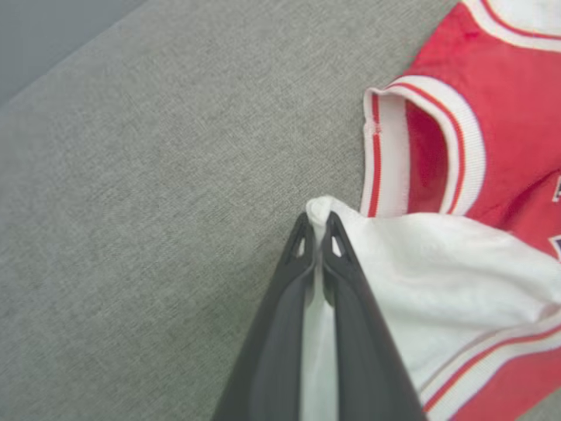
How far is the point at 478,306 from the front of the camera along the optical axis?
0.348 feet

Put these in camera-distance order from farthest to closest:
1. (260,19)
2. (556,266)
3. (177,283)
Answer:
(260,19), (177,283), (556,266)

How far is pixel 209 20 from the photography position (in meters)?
0.163

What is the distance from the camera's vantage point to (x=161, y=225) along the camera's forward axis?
0.143 metres

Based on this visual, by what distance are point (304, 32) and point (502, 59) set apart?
0.102 m

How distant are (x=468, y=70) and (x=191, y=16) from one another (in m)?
0.153

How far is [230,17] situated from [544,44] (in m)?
0.170

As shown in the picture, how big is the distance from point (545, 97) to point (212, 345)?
0.616 feet

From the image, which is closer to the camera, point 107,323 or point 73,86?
point 107,323

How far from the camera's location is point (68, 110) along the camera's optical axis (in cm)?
16.1

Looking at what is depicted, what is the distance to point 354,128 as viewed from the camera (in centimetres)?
14.3

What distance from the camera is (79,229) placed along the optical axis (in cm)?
14.7

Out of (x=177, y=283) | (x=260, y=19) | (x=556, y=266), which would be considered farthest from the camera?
(x=260, y=19)

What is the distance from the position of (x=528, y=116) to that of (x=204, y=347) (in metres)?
0.175

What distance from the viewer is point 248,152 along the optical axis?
14.5 centimetres

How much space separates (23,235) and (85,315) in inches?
2.08

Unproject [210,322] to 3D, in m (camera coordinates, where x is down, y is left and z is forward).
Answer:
(0.051, 0.031, 0.136)

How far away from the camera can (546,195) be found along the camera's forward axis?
0.119 meters

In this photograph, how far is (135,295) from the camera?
140 millimetres

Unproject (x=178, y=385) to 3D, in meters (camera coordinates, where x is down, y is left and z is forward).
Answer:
(0.079, 0.045, 0.134)

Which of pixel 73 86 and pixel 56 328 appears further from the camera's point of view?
pixel 73 86

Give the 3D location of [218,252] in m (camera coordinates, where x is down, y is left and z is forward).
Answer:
(0.020, 0.029, 0.139)
